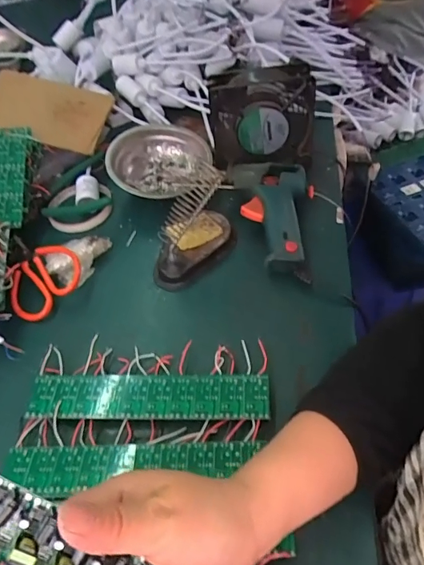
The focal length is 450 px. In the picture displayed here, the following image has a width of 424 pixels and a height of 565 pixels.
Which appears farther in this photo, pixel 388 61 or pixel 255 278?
pixel 388 61

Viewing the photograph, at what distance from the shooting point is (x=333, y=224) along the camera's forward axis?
51.4 centimetres

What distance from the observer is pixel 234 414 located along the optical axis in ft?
1.190

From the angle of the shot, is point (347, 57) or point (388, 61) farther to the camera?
point (388, 61)

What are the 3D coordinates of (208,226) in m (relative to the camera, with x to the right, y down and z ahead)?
(-0.004, -0.063, 0.512)

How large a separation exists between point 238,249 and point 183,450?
0.234 m

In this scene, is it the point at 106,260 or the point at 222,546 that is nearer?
the point at 222,546

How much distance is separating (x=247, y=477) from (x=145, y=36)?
683 mm

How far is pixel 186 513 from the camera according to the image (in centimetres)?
22.6

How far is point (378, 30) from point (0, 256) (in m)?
1.088

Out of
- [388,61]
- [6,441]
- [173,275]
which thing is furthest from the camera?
[388,61]

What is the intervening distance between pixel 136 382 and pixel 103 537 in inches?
7.33

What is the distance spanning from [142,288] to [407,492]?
319mm

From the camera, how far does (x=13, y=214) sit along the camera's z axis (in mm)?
522

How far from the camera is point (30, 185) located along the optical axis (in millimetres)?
548

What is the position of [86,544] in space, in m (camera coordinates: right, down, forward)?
(-0.056, 0.117, 0.200)

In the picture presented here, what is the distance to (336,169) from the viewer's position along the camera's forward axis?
586 mm

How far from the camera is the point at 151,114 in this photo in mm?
684

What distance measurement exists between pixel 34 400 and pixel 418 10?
1.206m

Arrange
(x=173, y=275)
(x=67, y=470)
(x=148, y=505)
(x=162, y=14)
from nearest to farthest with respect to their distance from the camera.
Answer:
(x=148, y=505) → (x=67, y=470) → (x=173, y=275) → (x=162, y=14)

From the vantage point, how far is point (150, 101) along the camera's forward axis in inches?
27.32

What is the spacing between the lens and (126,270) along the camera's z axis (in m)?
0.506

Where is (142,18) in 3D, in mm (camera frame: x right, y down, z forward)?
(-110, -421, 720)
